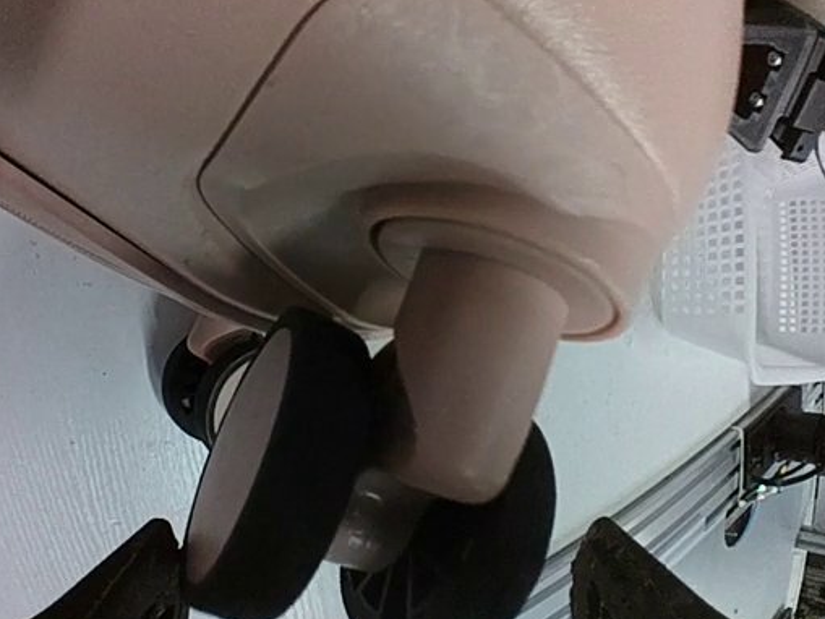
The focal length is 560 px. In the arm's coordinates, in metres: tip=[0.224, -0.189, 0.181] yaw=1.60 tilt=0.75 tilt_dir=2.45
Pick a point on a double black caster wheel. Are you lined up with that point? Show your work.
Double black caster wheel: pixel (290, 441)
Spot straight below the gripper: (381, 555)
Error right in the image: about -0.024 m
Error up in the image: about 0.029 m
Image right, in the arm's axes = (cos(yaw), sin(yaw)) = (cos(1.60), sin(1.60)) = (-0.029, 1.000)
Image up, in the arm's axes = (-sin(yaw), cos(yaw)) = (-1.000, -0.029)
Move = error right * image right + error up * image up = -0.024 * (-0.029, 1.000) + 0.029 * (-1.000, -0.029) = (-0.028, -0.025) m
Goal = tip + move = (0.224, -0.189) + (-0.028, -0.025) = (0.196, -0.214) m
Distance to move = sqrt((-0.028)^2 + (-0.025)^2) = 0.038 m
Lined up (within 0.02 m)? 0.038 >= 0.02, so no
